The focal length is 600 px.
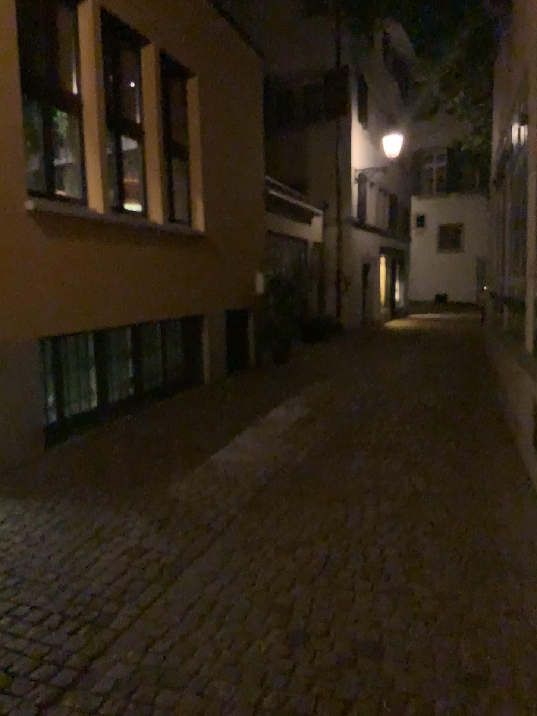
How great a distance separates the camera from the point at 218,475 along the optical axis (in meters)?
4.59

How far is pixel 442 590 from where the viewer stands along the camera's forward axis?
284 cm

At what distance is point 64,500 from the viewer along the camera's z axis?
4062 millimetres

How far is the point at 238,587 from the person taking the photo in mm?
2949

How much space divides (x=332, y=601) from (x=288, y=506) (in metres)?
1.19

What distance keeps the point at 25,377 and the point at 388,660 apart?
3.66 metres

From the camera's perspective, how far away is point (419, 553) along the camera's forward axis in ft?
10.5

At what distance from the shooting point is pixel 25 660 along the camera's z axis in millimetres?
2441

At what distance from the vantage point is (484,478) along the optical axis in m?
4.30

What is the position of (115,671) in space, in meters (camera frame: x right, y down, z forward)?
(-0.60, 1.27, 2.38)

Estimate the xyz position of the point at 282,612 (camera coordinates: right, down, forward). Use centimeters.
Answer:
(7, 118, 272)

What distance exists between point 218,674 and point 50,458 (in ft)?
9.90

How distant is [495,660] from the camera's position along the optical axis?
2322mm

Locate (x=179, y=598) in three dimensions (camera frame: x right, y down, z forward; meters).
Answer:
(-0.42, 1.18, 2.87)

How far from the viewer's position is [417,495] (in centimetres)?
404

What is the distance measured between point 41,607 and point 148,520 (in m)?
1.00
